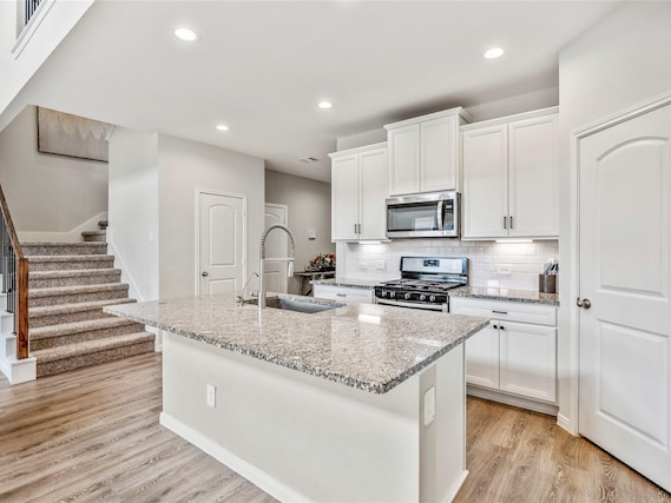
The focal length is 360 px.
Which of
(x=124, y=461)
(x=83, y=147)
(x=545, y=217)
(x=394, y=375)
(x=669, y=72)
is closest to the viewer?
(x=394, y=375)

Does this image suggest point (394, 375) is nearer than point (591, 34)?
Yes

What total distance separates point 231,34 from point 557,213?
2666 millimetres

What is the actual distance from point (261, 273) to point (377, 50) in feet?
5.61

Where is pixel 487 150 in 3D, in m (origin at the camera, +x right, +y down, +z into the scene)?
(1.34, -0.89, 3.16)

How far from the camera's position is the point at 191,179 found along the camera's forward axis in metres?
4.66

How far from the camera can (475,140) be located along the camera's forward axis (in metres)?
3.22

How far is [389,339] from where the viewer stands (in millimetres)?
1505

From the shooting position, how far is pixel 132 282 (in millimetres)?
4796

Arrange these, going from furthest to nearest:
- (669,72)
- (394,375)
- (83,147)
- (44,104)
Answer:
1. (83,147)
2. (44,104)
3. (669,72)
4. (394,375)

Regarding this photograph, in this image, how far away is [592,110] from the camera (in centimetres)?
226

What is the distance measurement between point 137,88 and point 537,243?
3677mm

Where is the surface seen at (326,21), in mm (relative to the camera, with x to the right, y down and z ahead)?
(-55, -1382, 2181)

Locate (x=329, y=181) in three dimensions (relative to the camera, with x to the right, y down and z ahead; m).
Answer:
(-0.12, -1.45, 7.55)

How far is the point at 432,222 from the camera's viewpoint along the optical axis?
345 centimetres

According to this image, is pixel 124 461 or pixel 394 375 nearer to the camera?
pixel 394 375

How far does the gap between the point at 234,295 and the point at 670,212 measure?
9.11 ft

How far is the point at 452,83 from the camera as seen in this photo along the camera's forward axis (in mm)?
2974

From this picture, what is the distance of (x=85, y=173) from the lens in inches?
234

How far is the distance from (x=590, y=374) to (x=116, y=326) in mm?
4574

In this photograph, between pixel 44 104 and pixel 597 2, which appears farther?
pixel 44 104

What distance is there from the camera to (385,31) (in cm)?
227

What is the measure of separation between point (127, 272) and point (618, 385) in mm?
5244
